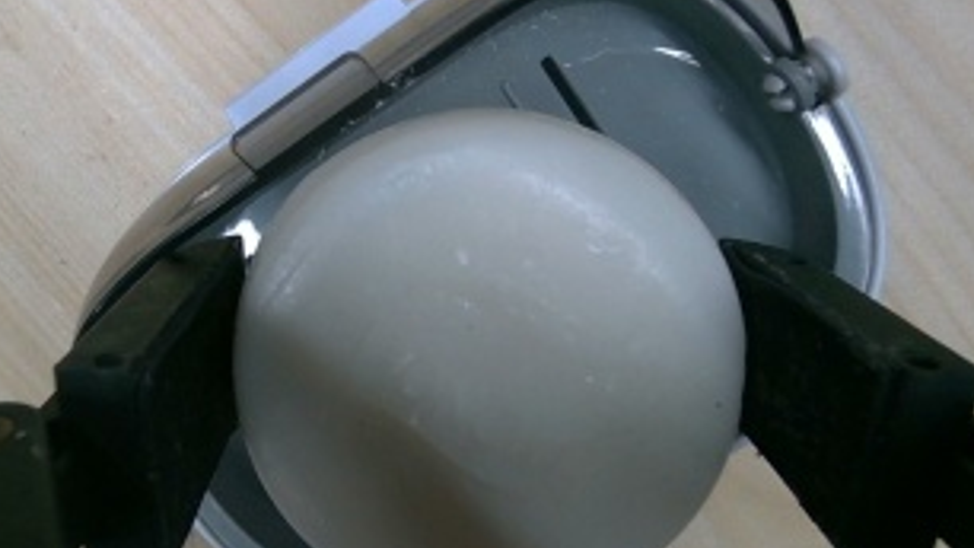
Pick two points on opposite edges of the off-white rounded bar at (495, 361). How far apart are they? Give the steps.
Real span ~ 6.1 cm
Edge pixels: (237, 361), (743, 361)
Span in pixels = 743 - 237 = 506 px
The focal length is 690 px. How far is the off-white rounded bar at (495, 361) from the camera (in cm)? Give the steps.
Depth = focal length * real span / span in pixels = 690 * 6.1 / 506 = 8.3 cm
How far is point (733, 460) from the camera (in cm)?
16.5
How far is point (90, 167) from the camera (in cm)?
15.9
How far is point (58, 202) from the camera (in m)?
0.161
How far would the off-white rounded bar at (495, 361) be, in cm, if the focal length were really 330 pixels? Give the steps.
Depth = focal length * real span / span in pixels = 330 * 6.1 / 506 = 4.0 cm
